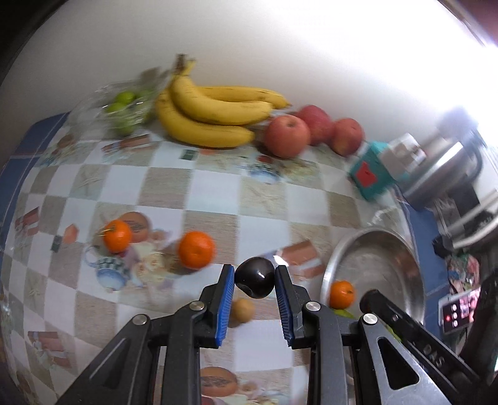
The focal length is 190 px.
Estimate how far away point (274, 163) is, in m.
0.291
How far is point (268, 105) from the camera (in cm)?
25.9
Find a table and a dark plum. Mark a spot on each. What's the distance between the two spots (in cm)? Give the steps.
Table: pixel (212, 193), depth ≈ 24.2 cm
Dark plum: pixel (255, 276), depth ≈ 12.0 cm
Difference across the image ≈ 8.9 cm
Depth difference = 24.2 - 12.0 = 12.2 cm
Straight-line distance = sqrt(difference across the image^2 + depth difference^2) = sqrt(8.9^2 + 12.2^2) = 15.1 cm
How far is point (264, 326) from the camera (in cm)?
18.8
